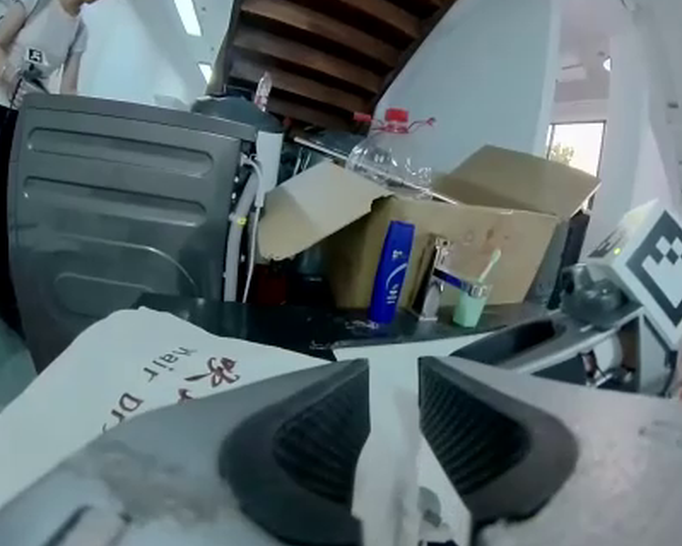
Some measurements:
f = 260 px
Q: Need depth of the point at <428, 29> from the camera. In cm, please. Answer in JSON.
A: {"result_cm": 113.4}
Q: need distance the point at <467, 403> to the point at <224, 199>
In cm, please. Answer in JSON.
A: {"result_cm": 50.5}
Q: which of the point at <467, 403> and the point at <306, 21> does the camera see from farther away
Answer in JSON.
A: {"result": "point at <306, 21>"}
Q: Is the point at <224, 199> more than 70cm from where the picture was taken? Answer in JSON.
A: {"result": false}
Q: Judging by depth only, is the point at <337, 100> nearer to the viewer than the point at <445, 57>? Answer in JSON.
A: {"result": false}
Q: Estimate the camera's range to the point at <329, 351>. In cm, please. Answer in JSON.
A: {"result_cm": 35.3}
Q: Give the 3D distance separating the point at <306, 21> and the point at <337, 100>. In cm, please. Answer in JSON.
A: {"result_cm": 68.8}
